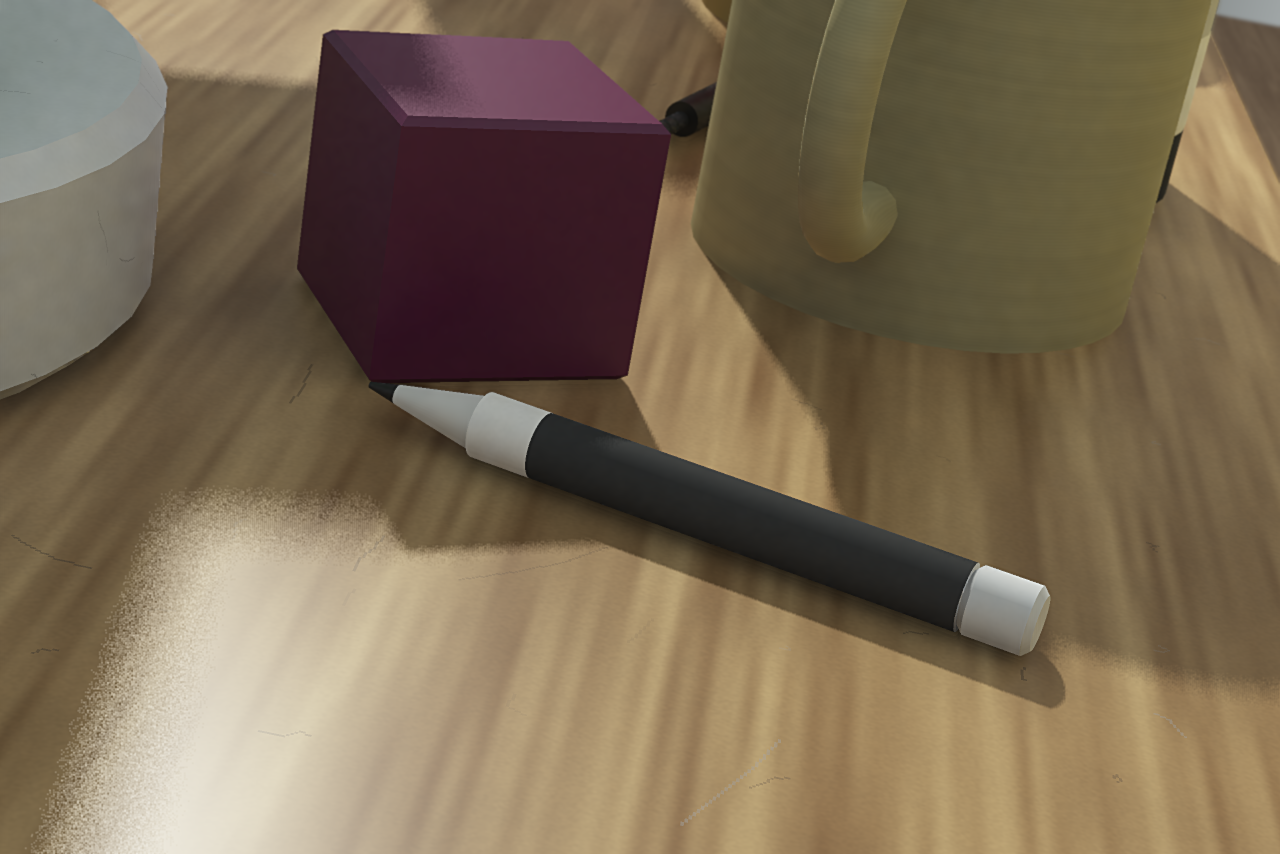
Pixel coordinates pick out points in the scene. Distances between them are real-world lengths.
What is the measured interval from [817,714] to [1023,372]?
125mm

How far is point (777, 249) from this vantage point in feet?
1.269

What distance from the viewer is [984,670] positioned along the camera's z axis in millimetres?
286

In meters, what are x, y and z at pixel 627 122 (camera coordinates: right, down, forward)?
(-0.002, -0.044, 0.329)

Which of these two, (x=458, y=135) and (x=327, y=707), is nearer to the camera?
(x=327, y=707)

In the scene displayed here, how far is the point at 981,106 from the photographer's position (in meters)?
0.365

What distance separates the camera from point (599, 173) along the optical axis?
33.0 centimetres

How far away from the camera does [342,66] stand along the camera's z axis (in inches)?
13.34

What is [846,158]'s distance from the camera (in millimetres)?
337

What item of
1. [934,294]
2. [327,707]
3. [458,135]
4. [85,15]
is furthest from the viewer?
[934,294]

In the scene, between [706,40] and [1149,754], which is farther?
[706,40]

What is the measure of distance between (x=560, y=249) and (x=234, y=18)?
181 millimetres

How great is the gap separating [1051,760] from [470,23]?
0.951 feet

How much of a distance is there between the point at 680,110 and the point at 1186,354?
11.9 cm

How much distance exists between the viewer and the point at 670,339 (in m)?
0.366

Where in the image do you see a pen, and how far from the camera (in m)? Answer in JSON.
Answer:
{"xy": [737, 515], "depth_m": 0.298}

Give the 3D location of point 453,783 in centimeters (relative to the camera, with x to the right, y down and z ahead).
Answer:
(-2.0, 3.8, 24.5)

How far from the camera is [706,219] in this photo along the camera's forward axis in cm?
40.4
